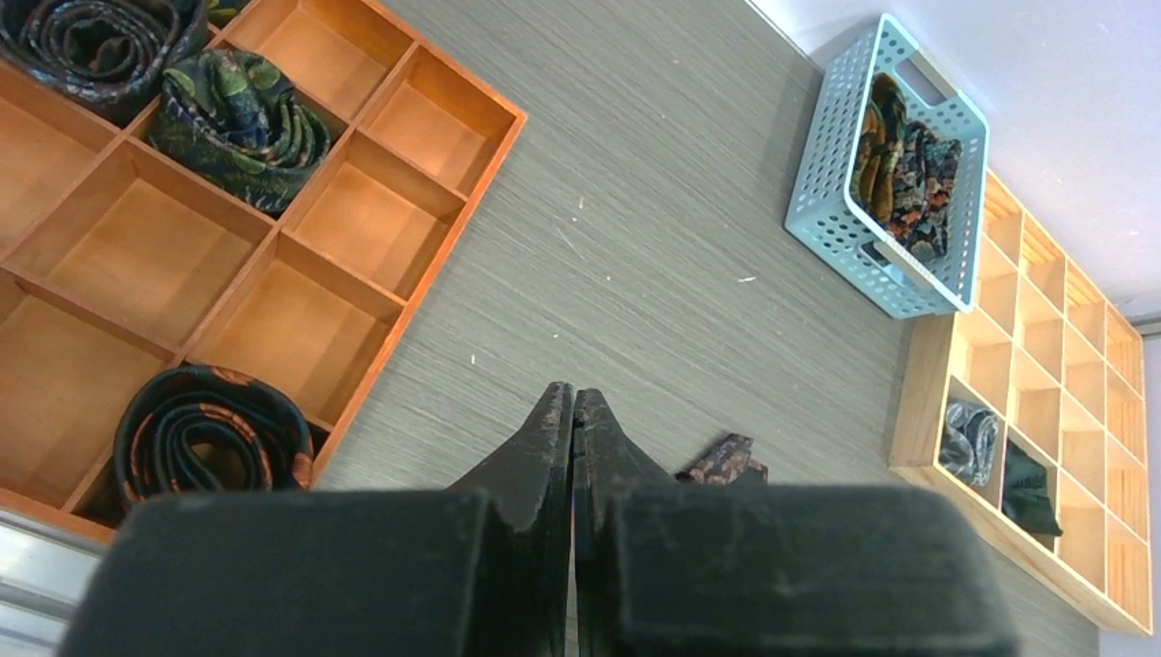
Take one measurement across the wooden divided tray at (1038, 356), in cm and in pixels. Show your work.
Physical size ≈ 47.5 cm
Edges: (1011, 194), (1023, 567)
Size in pixels = sqrt((1023 - 1011)^2 + (567 - 194)^2) = 373 px
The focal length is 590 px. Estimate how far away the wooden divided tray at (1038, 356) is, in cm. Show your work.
Depth = focal length * physical size / size in pixels = 590 * 47.5 / 373 = 75.1 cm
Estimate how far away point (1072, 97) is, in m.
0.67
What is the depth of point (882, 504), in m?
0.03
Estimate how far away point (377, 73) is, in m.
0.42
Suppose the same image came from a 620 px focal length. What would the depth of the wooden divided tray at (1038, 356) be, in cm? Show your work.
Depth = focal length * physical size / size in pixels = 620 * 47.5 / 373 = 79.0 cm
